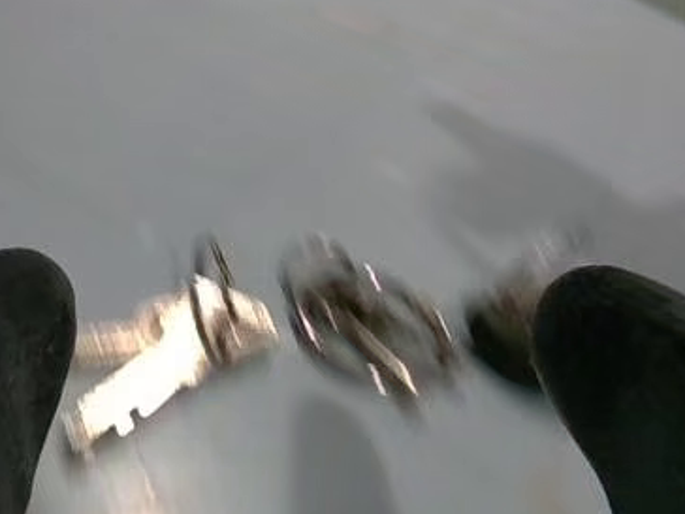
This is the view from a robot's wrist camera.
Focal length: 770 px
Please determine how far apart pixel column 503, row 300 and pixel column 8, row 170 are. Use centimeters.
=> 15.0 cm
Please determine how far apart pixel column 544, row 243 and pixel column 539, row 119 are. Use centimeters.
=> 13.5 cm
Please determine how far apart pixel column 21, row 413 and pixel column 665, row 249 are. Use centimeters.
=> 25.5 cm
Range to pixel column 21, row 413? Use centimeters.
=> 7.9 cm
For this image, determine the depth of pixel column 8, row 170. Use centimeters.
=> 22.5 cm
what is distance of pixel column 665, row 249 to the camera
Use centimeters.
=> 28.5 cm
